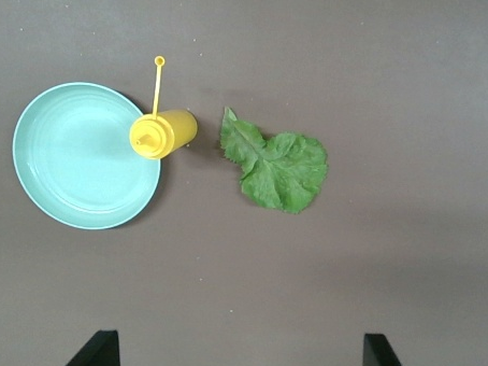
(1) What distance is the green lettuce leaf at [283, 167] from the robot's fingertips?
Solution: Close to 42.0 centimeters.
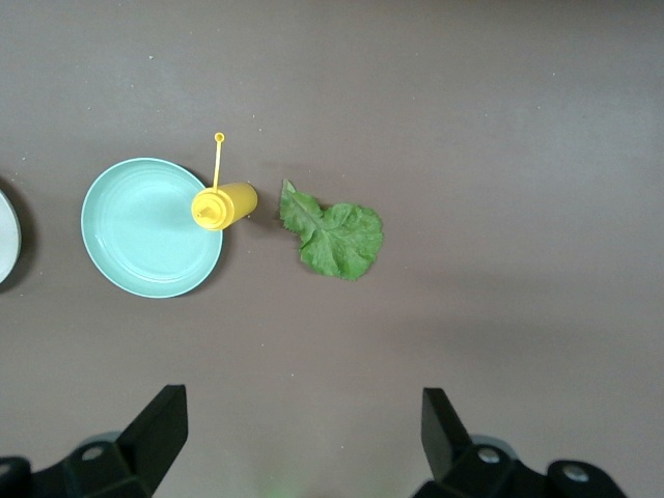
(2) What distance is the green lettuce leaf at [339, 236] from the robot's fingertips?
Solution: Close to 42.1 centimeters.
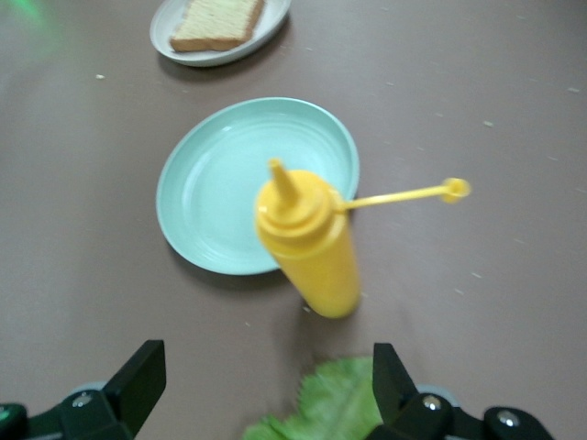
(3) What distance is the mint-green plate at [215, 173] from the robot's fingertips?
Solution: Close to 24.9 centimeters.
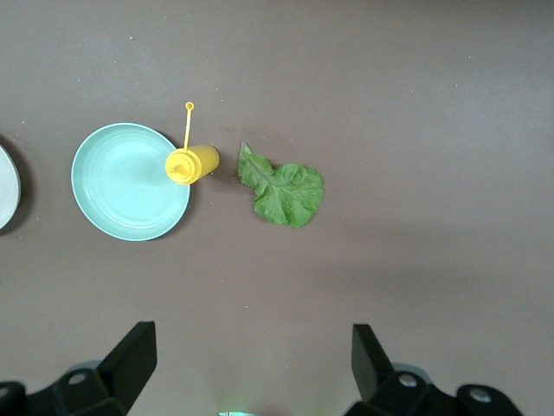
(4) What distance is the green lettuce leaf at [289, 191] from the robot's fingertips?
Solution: Close to 42.2 centimeters.
